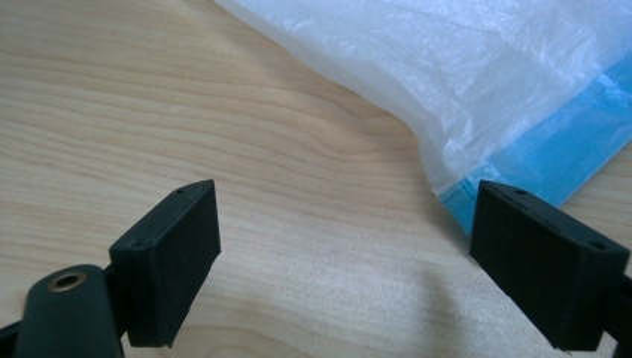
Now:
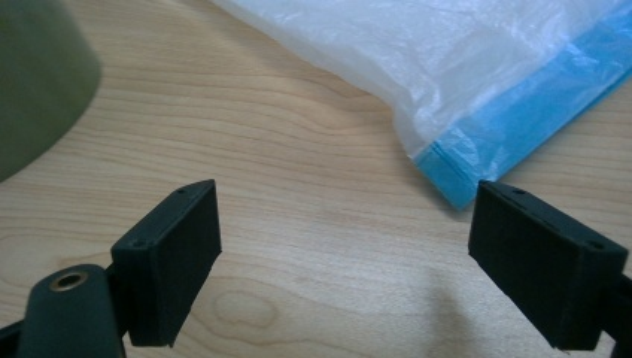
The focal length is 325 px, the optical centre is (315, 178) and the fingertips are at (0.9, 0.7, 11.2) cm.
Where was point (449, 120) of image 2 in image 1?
[481, 154]
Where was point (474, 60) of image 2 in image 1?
[506, 87]
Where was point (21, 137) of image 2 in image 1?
out of view
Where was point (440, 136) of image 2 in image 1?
[472, 173]
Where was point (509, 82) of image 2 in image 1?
[541, 114]
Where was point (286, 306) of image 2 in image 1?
out of view
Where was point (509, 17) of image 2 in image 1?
[537, 40]
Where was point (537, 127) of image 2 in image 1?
[575, 167]
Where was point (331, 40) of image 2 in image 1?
[349, 54]
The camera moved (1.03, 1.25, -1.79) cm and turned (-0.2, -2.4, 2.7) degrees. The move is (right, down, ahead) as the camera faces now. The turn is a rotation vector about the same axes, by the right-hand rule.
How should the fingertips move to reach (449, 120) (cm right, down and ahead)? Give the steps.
Match in image 1: (481, 154)
Lens distortion: small
Without the rotation = (481, 154) rotated by (0.2, 2.4, -2.7) degrees = (497, 144)
Disparity in x = 497 - 449 = 48 px
Pixels from centre = 497 - 315 = 182 px
Depth = (focal length * move right - pixels from centre * move ahead) / disparity = (325 * 1.03 - 182 * (-1.79)) / 48 = (334.75 - (-325.78)) / 48 = 660.53 / 48 = 13.8 cm
Right of the camera = (x - centre x) * depth / focal length = (449 - 315) * 13.8 / 325 = 5.7 cm
Down from the camera = (y - centre y) * depth / focal length = (120 - 178) * 13.8 / 325 = -2.5 cm
From the fingertips = (right, down, depth) - fingertips = (5.7, -2.5, 13.8) - (0.9, 0.7, 11.2) = (4.8, -3.2, 2.6) cm
Between the fingers? no
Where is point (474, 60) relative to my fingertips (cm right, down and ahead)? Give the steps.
Match in image 1: (506, 87)
Lens distortion: small
Without the rotation = (506, 87) rotated by (0.2, 2.4, -2.7) degrees = (520, 74)
Disparity in x = 520 - 474 = 46 px
Pixels from centre = 520 - 315 = 205 px
Depth = (focal length * move right - pixels from centre * move ahead) / disparity = (325 * 1.03 - 205 * (-1.79)) / 46 = (334.75 - (-366.95)) / 46 = 701.7 / 46 = 15.3 cm
Right of the camera = (x - centre x) * depth / focal length = (474 - 315) * 15.3 / 325 = 7.5 cm
Down from the camera = (y - centre y) * depth / focal length = (60 - 178) * 15.3 / 325 = -5.6 cm
From the fingertips = (right, down, depth) - fingertips = (7.5, -5.6, 15.3) - (0.9, 0.7, 11.2) = (6.6, -6.3, 4.1) cm
Between the fingers? no
